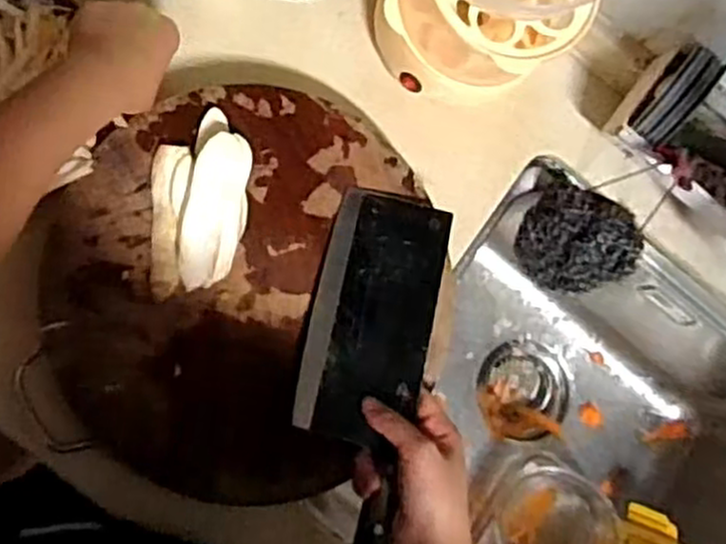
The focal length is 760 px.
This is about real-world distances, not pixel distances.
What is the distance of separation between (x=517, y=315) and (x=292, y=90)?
0.428m

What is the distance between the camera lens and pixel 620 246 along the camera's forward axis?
27.64 inches

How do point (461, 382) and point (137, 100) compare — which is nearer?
point (137, 100)

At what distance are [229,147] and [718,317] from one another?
0.509 metres

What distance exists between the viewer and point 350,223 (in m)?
0.605

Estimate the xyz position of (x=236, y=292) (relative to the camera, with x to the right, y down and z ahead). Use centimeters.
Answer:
(-10.0, 1.4, 58.0)

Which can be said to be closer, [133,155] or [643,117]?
[133,155]

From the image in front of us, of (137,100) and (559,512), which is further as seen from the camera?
(559,512)

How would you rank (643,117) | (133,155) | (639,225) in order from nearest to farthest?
(133,155), (643,117), (639,225)

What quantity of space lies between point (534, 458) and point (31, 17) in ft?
2.246

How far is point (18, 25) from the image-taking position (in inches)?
21.04

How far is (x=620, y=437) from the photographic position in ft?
3.093

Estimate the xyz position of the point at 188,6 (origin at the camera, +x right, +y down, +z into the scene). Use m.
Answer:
(-0.153, -0.233, 0.630)

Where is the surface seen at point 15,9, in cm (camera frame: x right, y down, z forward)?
(-26.8, -20.3, 53.8)

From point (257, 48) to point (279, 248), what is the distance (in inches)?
7.84

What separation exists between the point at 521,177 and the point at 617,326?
292 millimetres

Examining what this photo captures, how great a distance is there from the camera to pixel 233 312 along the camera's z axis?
1.896ft

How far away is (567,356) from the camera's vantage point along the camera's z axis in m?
0.929

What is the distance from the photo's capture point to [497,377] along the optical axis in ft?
3.132

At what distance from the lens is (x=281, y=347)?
1.918 feet

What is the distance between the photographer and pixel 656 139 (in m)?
0.652

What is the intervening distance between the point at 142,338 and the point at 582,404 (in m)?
0.570

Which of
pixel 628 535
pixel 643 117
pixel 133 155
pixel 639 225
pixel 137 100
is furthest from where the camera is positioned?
pixel 628 535
